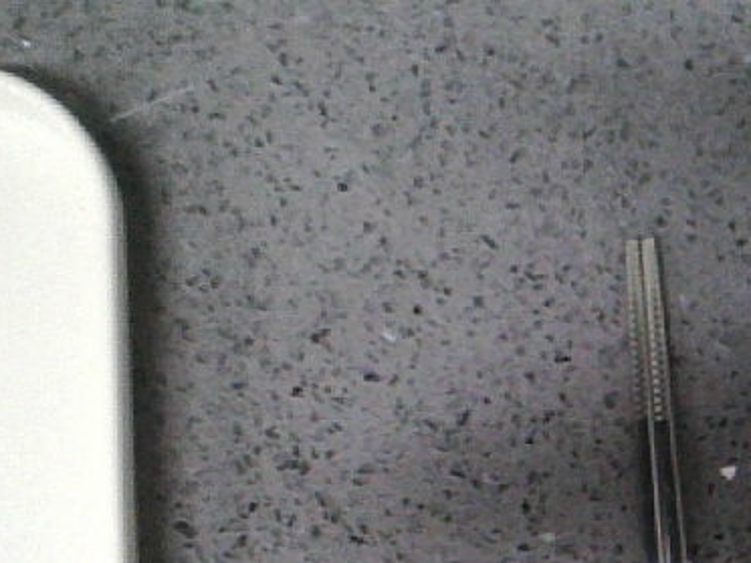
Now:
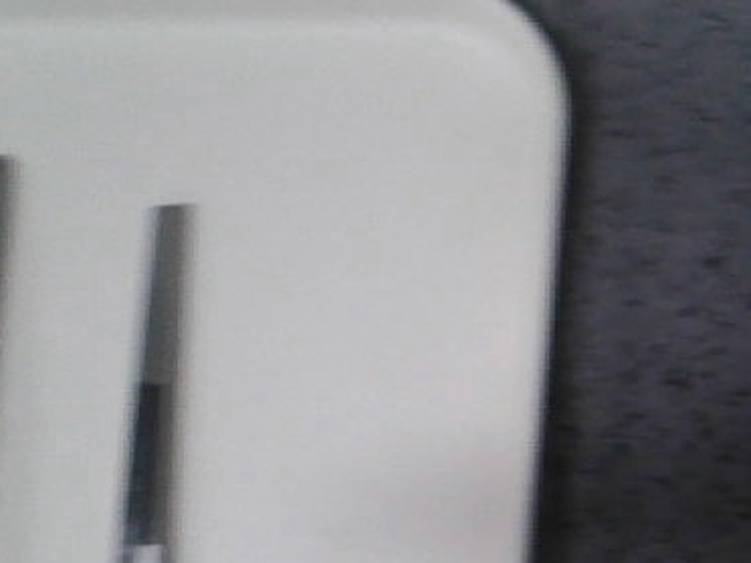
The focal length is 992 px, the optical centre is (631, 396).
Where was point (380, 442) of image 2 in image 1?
out of view
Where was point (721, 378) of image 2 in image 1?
[327, 459]
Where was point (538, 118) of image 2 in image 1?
[90, 204]
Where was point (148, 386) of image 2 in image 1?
out of view
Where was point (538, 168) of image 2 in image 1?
[95, 258]
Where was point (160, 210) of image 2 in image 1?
out of view
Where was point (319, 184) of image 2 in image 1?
out of view
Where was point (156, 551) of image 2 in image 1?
out of view
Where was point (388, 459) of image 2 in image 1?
out of view
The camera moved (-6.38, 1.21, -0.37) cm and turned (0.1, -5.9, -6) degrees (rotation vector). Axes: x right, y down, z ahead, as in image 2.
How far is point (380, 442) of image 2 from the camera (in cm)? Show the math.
Match in image 1: out of view, so can't triangulate
Depth by eye ≈ 22.3 cm
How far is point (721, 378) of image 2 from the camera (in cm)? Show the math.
Match in image 1: (327, 459)
Lens distortion: small
Corrected for the turn = (327, 459) rotated by (-0.1, 5.9, 6) degrees = (431, 433)
Disparity in x = 431 - 721 = -290 px
Pixels from centre = 431 - 631 = -200 px
Depth = (focal length · move right - pixels from centre · move ahead) / disparity = (992 · (-6.38) - (-200) · (-0.37)) / (-290) = (-6328.96 - 74) / (-290) = -6402.96 / (-290) = 22.1 cm
